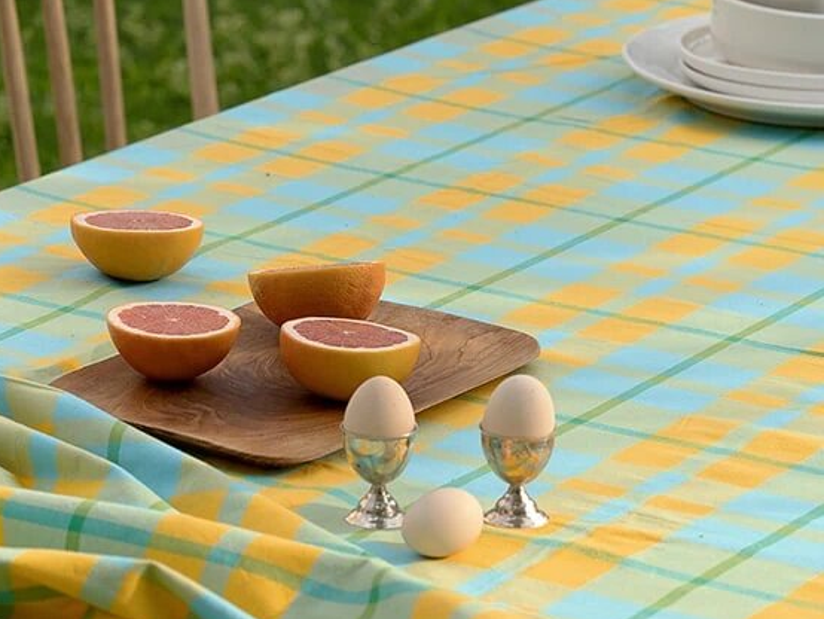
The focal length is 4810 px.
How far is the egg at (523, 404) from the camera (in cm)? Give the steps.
Edges: (482, 416), (556, 416)
Actual size ≈ 4.9 cm
Size in the image = 556 − 482 = 74 px
Distance = focal length × actual size / size in the image = 4810 × 4.9 / 74 = 318.5 cm
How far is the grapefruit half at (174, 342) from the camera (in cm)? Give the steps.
Edges: (107, 330), (239, 330)
Actual size ≈ 9.2 cm
Size in the image = 239 − 107 = 132 px
Distance = focal length × actual size / size in the image = 4810 × 9.2 / 132 = 335.2 cm
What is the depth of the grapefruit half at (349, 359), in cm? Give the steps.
Edges: (280, 356), (420, 356)
Actual size ≈ 9.6 cm
Size in the image = 420 − 280 = 140 px
Distance = focal length × actual size / size in the image = 4810 × 9.6 / 140 = 329.8 cm
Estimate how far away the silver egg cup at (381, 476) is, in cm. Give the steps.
Edges: (378, 439), (378, 531)
Actual size ≈ 6.0 cm
Size in the image = 531 − 439 = 92 px
Distance = focal length × actual size / size in the image = 4810 × 6.0 / 92 = 313.7 cm
